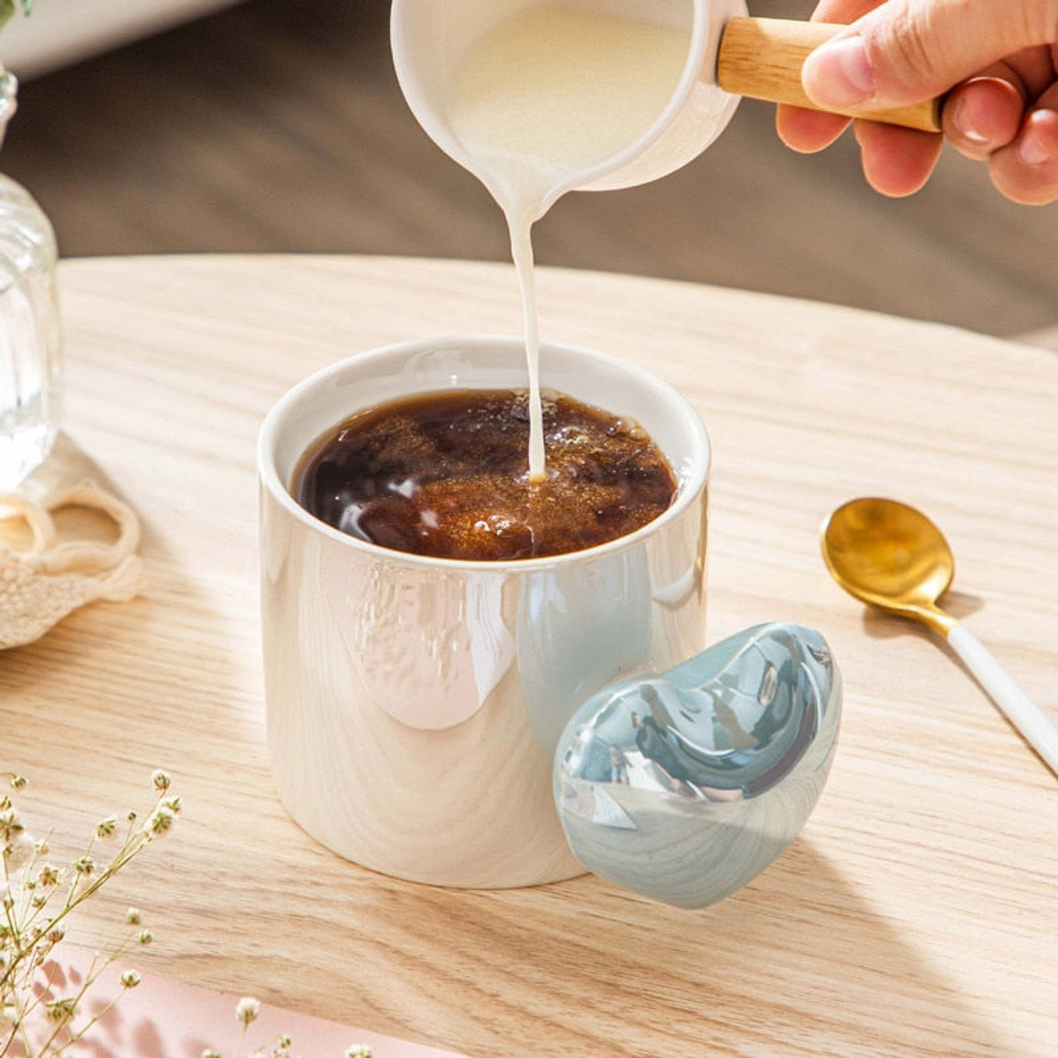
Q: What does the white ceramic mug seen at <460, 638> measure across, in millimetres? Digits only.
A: 76
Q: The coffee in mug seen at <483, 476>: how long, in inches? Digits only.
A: 2.8
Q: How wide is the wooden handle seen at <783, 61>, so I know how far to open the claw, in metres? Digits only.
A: 0.016
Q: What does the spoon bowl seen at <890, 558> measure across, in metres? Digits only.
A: 0.023
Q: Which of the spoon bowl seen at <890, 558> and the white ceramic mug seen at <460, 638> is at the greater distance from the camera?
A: spoon bowl
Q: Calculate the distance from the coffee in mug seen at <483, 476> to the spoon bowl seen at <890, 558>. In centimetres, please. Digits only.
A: 11.0
